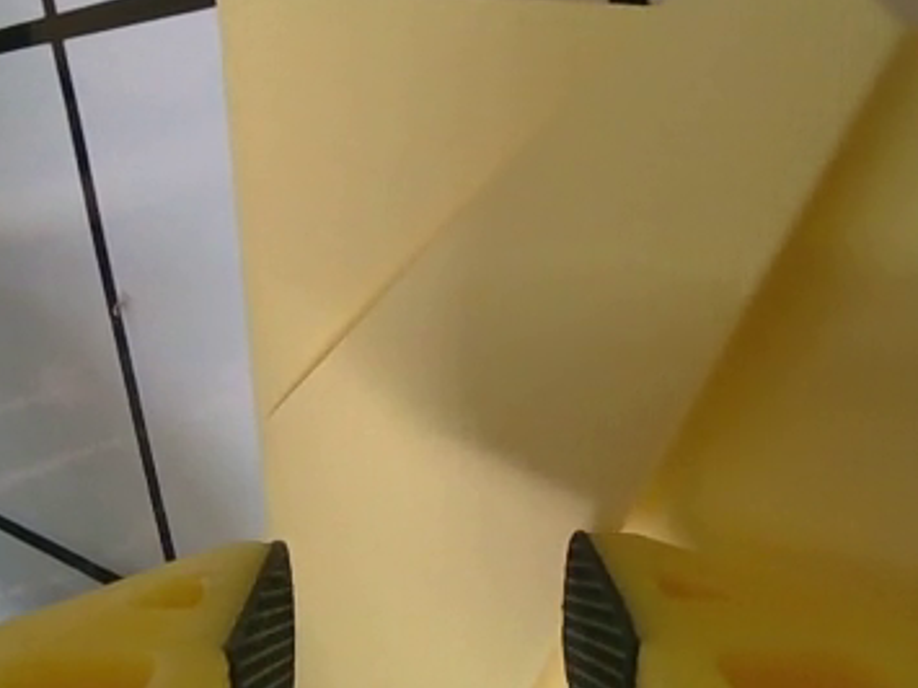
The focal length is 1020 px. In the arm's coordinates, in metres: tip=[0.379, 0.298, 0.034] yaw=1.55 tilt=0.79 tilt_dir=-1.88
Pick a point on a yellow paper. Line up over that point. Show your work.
Yellow paper: pixel (492, 415)
Spot straight below the gripper: (547, 512)
Gap right in the picture: about -0.007 m
Gap up in the picture: about 0.010 m
Picture right, in the arm's axes = (cos(yaw), sin(yaw)) = (cos(1.55), sin(1.55)) = (0.021, 1.000)
Picture up, in the arm's axes = (-sin(yaw), cos(yaw)) = (-1.000, 0.021)
Move = gap right * picture right + gap up * picture up = -0.007 * (0.021, 1.000) + 0.010 * (-1.000, 0.021) = (-0.010, -0.007) m
Target = tip + move = (0.379, 0.298) + (-0.010, -0.007) = (0.369, 0.291) m
Length of the move = sqrt((-0.010)^2 + (-0.007)^2) = 0.012 m
Lined up to begin with (within 0.02 m)? 0.012 < 0.02, so yes
